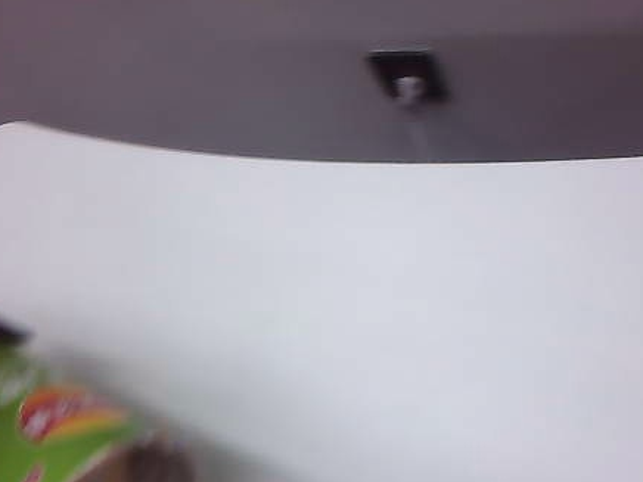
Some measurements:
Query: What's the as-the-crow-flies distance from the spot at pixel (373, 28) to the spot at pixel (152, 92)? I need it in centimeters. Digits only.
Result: 47.9
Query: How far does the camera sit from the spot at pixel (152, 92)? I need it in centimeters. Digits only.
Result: 115.1
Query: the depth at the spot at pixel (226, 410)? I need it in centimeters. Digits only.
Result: 37.5
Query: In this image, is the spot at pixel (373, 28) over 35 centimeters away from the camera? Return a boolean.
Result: True
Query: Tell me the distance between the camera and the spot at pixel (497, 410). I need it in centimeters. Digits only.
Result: 31.0
